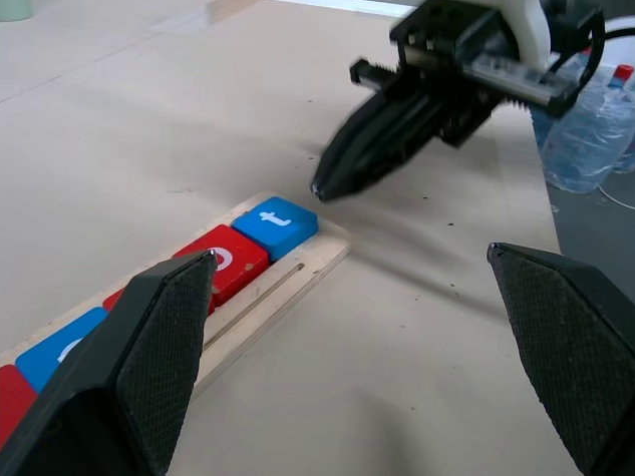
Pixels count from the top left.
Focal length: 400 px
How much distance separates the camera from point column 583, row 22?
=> ~18.1 centimeters
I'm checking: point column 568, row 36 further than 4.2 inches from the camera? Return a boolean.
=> true
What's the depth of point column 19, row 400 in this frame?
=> ~11.9 centimeters
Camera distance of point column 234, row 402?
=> ~13.5 centimeters
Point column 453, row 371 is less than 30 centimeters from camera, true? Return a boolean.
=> true
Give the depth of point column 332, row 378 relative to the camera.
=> ~14.4 centimeters
